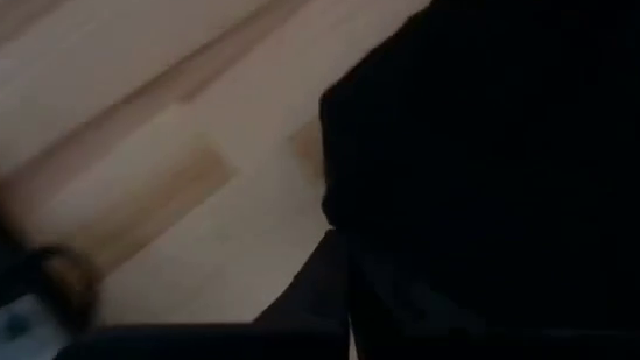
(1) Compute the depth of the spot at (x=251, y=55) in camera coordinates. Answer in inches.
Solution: The spot at (x=251, y=55) lies at roughly 7.1in from the camera.
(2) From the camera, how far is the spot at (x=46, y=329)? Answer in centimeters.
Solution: Seen from the camera, the spot at (x=46, y=329) lies at a depth of 16.3cm.
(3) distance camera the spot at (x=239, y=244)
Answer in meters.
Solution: The camera sees the spot at (x=239, y=244) at a depth of 0.184m.
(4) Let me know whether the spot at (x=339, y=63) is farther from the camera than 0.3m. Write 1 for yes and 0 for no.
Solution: 0
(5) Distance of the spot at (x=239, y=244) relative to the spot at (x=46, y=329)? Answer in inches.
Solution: In the real scene, the spot at (x=46, y=329) and the spot at (x=239, y=244) are separated by 3.5in, point to point.
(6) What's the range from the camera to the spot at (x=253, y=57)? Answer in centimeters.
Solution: The estimated depth of the spot at (x=253, y=57) from the camera is 17.9cm.
